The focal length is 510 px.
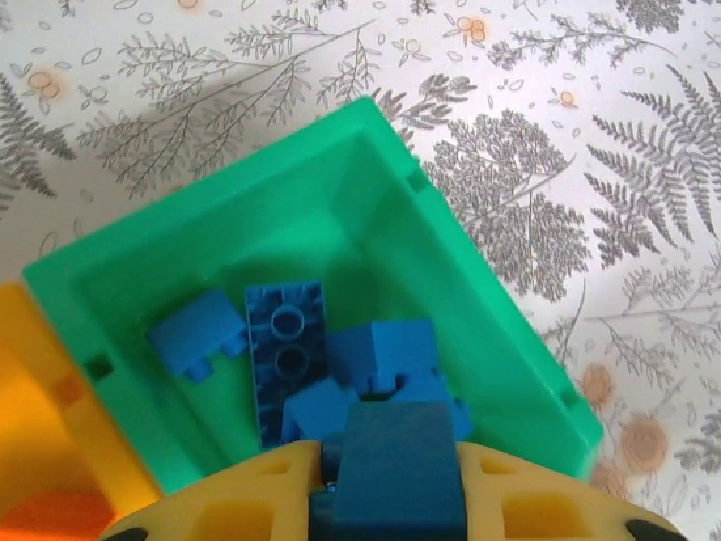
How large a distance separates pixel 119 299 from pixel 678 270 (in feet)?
0.931

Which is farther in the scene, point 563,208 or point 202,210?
point 563,208

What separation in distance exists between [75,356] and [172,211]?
0.158 feet

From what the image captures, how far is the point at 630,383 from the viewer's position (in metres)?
0.260

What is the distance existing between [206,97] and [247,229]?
3.50 inches

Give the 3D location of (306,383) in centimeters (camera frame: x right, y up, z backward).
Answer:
(-2.1, -4.5, -20.4)

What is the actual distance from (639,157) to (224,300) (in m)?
0.250

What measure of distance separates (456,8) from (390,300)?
0.176m

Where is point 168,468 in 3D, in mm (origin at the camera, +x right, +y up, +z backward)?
(-52, -53, -137)

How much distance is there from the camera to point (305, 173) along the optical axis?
0.177m

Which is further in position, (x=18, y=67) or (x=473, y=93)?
(x=473, y=93)

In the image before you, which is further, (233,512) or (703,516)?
(703,516)

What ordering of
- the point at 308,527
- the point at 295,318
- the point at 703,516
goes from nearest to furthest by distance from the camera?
the point at 308,527, the point at 295,318, the point at 703,516

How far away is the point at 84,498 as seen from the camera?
184 mm

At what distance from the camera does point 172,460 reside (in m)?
0.137

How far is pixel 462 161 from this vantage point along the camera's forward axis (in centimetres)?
26.8

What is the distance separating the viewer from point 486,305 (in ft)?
0.555

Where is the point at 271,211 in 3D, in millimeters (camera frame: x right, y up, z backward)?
(-33, 22, -194)

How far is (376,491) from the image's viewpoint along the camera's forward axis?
0.235ft

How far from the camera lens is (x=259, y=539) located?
6.9 cm

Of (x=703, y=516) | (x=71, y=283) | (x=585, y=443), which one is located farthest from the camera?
(x=703, y=516)

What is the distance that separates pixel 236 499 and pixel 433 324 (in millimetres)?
137

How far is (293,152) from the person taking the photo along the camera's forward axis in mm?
166
